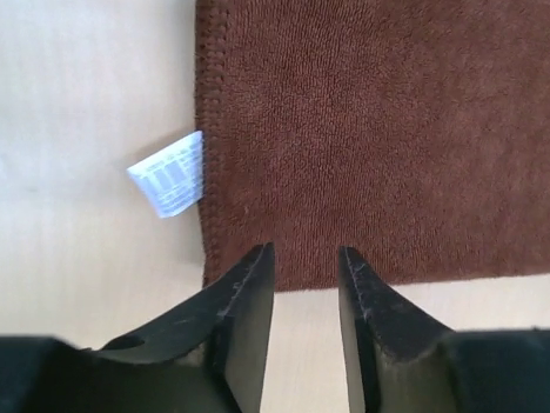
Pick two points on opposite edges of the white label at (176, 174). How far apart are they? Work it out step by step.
Physical size ≈ 2.5 cm
Edges: (162, 148), (193, 204)
Apparent size = √((193 - 162)² + (204 - 148)²) = 64 px
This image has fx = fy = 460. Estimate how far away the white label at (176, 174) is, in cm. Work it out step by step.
Depth = focal length · physical size / apparent size = 460 · 2.5 / 64 = 18.0 cm
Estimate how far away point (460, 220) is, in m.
0.220
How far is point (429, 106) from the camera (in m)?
0.191
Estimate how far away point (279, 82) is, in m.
0.171
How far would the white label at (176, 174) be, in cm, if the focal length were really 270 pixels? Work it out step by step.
Depth = focal length · physical size / apparent size = 270 · 2.5 / 64 = 10.5 cm
